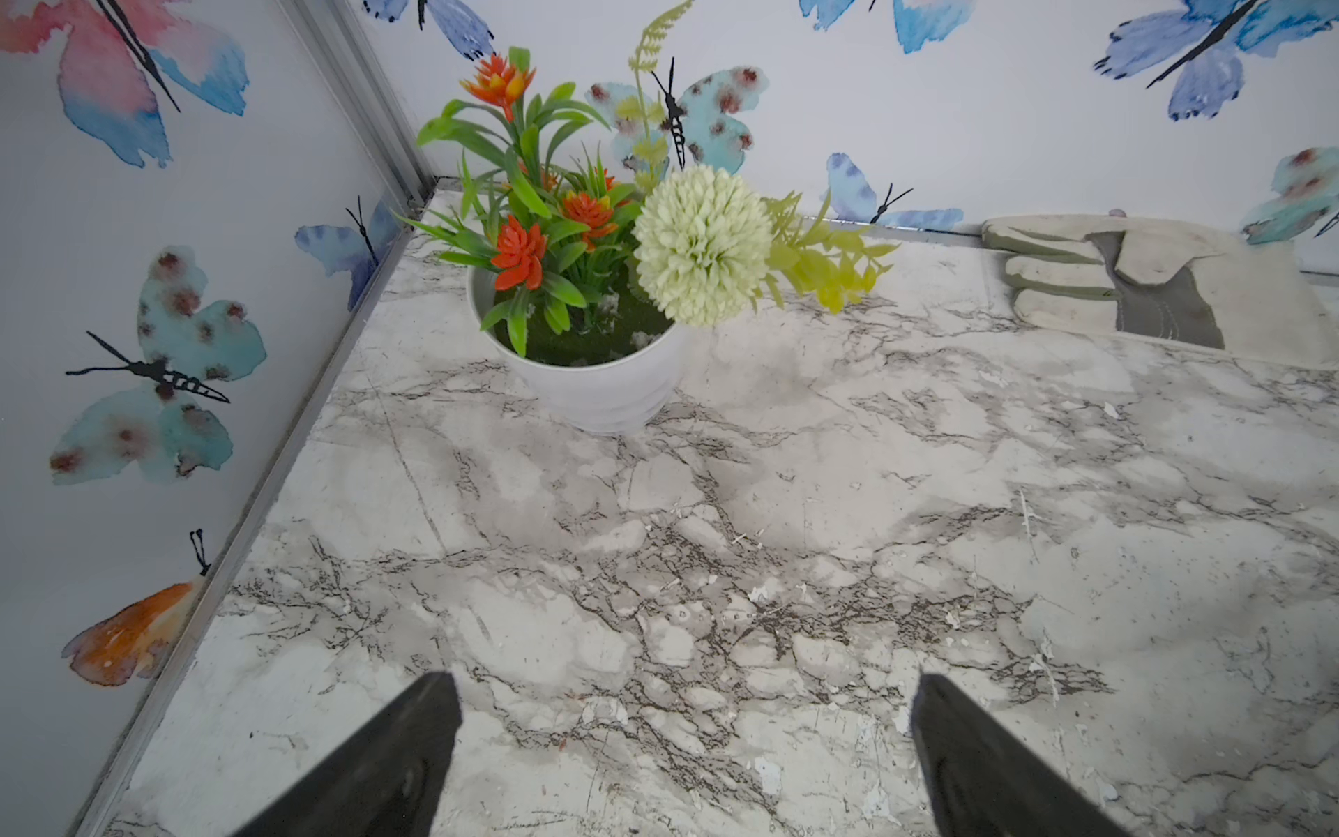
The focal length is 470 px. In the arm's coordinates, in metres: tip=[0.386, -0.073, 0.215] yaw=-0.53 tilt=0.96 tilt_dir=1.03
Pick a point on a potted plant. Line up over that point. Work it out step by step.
Potted plant: pixel (607, 266)
Going straight down, the gripper lands at: (670, 694)
Error right in the picture ≈ -0.032 m
Error up in the picture ≈ 0.171 m
Picture right, in the arm's axes = (cos(yaw), sin(yaw)) = (cos(-0.53), sin(-0.53)) = (0.863, -0.506)
Picture up, in the arm's axes = (-sin(yaw), cos(yaw)) = (0.506, 0.863)
Move = error right × picture right + error up × picture up = -0.032 × (0.863, -0.506) + 0.171 × (0.506, 0.863) = (0.059, 0.164) m
Goal = tip + move = (0.386, -0.073) + (0.059, 0.164) = (0.445, 0.091) m
Distance to move = √(0.059² + 0.164²) = 0.174 m
Lined up to begin with (within 0.02 m)? 0.174 ≥ 0.02, so no
